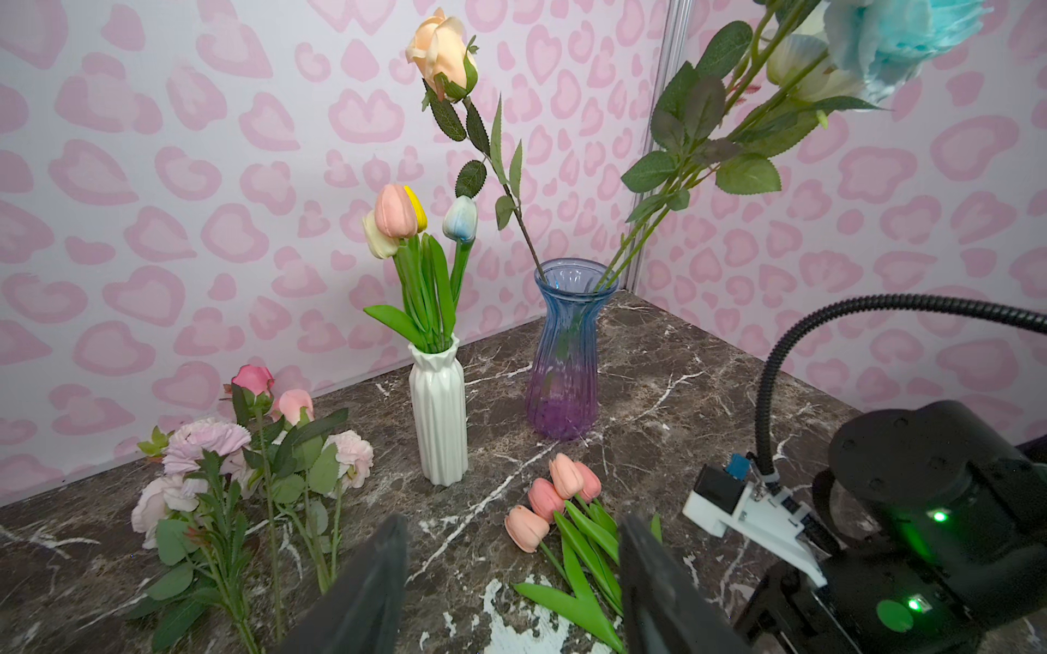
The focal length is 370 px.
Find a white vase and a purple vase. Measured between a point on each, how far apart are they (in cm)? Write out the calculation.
White vase: at (438, 380), depth ≈ 38.2 cm
Purple vase: at (561, 389), depth ≈ 47.9 cm
Difference across the image ≈ 14.4 cm
Depth difference = 47.9 − 38.2 = 9.7 cm
Straight-line distance = √(difference across the image² + depth difference²) = √(14.4² + 9.7²) = 17.4 cm
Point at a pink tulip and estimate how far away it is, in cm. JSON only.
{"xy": [525, 527], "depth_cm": 38.1}
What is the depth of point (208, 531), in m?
0.358
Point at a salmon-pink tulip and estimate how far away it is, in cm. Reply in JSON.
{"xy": [569, 482], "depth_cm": 40.5}
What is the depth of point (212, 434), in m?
0.376
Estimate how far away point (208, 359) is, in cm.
52.0
